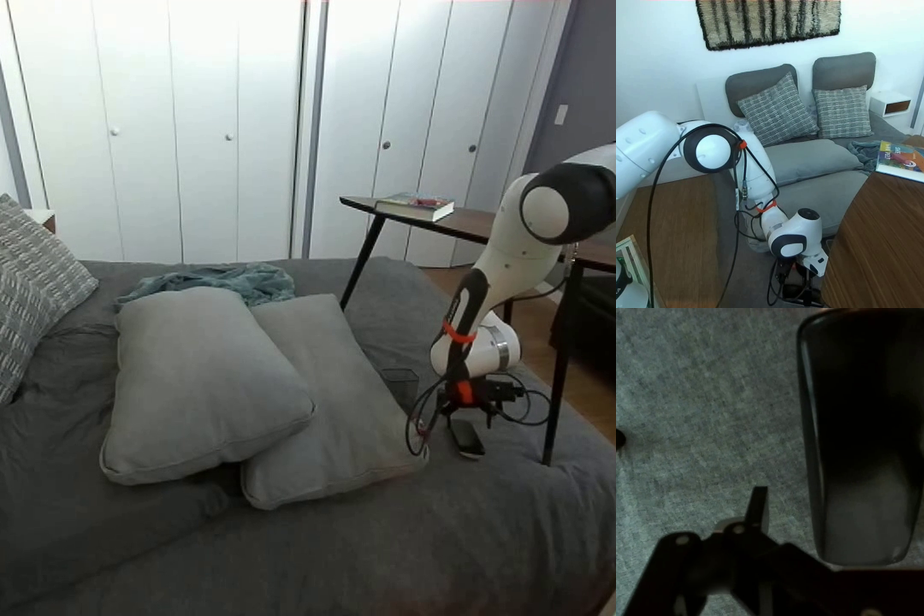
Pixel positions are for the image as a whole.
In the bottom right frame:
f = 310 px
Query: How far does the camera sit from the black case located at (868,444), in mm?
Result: Looks like 152 millimeters.
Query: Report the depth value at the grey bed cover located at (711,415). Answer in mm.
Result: Looks like 198 millimeters.
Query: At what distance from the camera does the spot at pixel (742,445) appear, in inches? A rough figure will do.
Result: About 8 inches.
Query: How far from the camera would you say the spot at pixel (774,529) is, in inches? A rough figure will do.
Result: Estimated at 9 inches.
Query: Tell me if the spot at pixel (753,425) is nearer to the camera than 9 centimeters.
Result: no
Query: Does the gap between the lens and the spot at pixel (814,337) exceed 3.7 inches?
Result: yes
